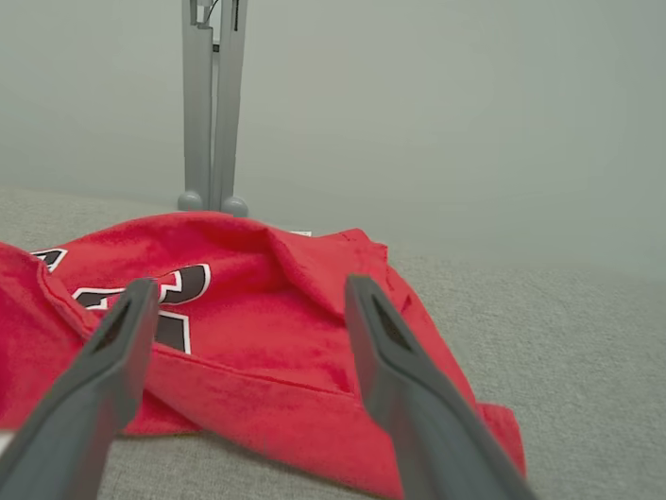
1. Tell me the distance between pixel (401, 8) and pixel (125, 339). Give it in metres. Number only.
0.571
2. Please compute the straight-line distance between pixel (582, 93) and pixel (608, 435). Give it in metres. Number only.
0.474
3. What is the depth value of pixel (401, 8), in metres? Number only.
0.560
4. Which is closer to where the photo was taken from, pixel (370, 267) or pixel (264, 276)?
pixel (264, 276)
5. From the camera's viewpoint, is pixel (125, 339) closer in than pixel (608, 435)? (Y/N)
Y
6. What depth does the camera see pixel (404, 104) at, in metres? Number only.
0.618
